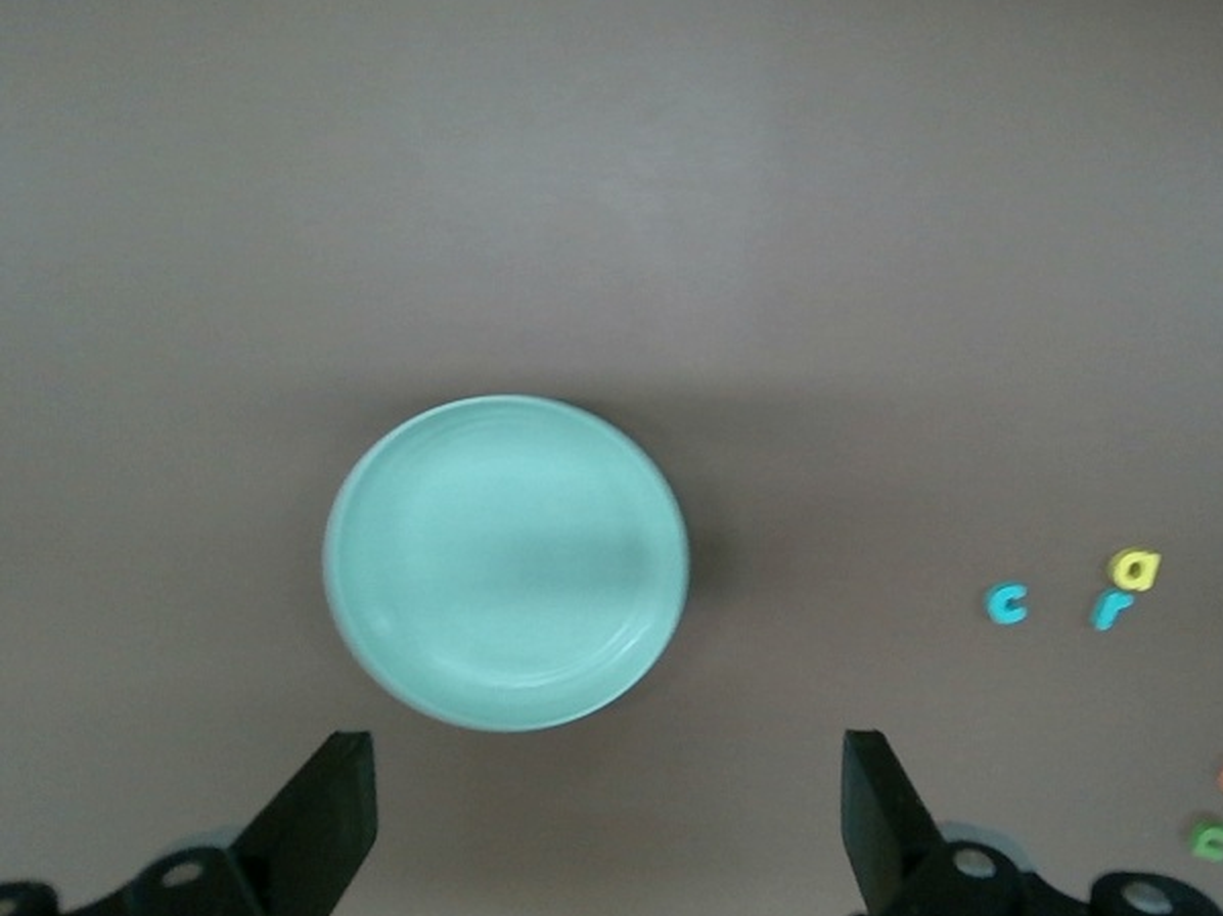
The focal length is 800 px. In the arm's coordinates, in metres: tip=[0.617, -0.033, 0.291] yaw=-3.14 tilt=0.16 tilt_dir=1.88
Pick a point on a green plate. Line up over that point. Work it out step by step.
Green plate: pixel (506, 561)
Going straight down, the gripper lands at: (616, 444)
Error right in the image ≈ -0.067 m
Error up in the image ≈ -0.071 m
Image right, in the arm's axes = (cos(yaw), sin(yaw)) = (cos(-3.14), sin(-3.14)) = (-1.000, -0.002)
Image up, in the arm's axes = (-sin(yaw), cos(yaw)) = (0.002, -1.000)
Move = error right · image right + error up · image up = -0.067 · (-1.000, -0.002) + (-0.071) · (0.002, -1.000) = (0.067, 0.071) m
New position = tip + move = (0.617, -0.033) + (0.067, 0.071) = (0.684, 0.038) m
Length of the move = √(0.067² + 0.071²) = 0.098 m
Already lined up (within 0.02 m)? 0.098 ≥ 0.02, so no
